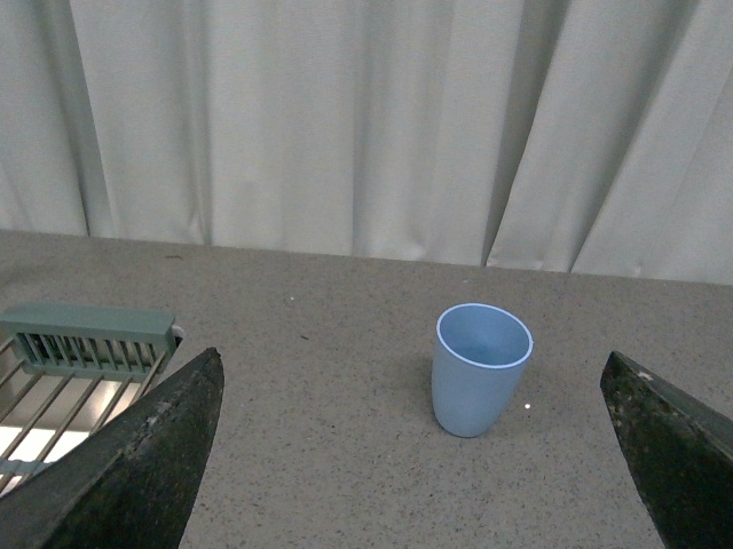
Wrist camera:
> Say how far the green dish rack at <71, 356> is from the blue cup at <481, 367>. Answer in cm. Answer in JSON.
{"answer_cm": 43.6}
> Can you tell if pixel <512, 384> is more than 80 cm away from the camera? Answer in JSON.
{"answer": false}
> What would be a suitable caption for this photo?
A robot gripper's view of a grey surface with household items on it, in front of a pale curtain.
> Could you check which is nearer to the camera, the green dish rack at <71, 356> or the blue cup at <481, 367>? Answer in JSON.
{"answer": "blue cup"}
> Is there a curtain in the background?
Yes, there is.
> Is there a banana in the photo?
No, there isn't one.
> From where the camera sits, does pixel <510, 28> lie nearer than pixel <296, 487>? Answer in JSON.
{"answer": false}
